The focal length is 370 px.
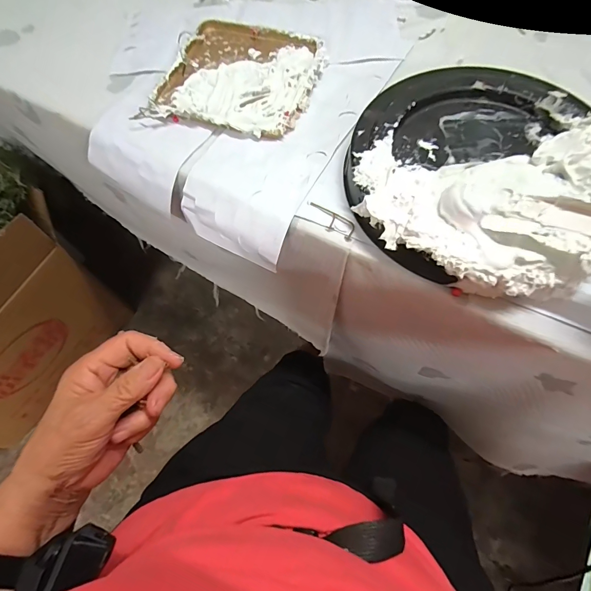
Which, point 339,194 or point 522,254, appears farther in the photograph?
point 339,194

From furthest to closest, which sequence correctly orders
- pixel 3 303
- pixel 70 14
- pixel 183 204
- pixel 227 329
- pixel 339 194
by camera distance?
pixel 227 329 > pixel 3 303 > pixel 70 14 > pixel 183 204 > pixel 339 194

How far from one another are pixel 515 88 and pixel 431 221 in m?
0.23

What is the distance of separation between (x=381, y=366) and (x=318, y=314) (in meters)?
0.15

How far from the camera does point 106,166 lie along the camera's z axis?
0.50m

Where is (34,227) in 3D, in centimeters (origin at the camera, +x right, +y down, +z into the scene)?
(-51.7, -13.4, 73.9)

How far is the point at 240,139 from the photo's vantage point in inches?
18.47

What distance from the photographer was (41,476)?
249 mm

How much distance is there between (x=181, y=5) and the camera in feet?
1.91

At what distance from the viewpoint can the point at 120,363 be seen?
0.28m

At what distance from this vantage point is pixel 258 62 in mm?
525

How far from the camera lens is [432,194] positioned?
0.36 m

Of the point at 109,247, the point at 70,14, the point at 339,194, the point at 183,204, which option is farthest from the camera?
the point at 109,247

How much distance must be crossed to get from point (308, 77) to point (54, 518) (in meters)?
0.53

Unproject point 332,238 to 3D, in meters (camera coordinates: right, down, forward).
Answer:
(0.039, -0.061, 0.401)

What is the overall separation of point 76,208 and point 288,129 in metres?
0.67

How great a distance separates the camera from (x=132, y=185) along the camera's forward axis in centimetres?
49.3

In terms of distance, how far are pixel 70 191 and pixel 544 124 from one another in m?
0.91

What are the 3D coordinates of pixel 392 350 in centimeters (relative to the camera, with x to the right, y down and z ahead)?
(13.9, 7.8, 53.4)

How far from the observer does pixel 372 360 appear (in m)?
0.60

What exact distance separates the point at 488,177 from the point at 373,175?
0.369 feet

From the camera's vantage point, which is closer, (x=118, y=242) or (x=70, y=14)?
(x=70, y=14)

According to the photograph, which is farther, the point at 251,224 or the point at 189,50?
the point at 189,50
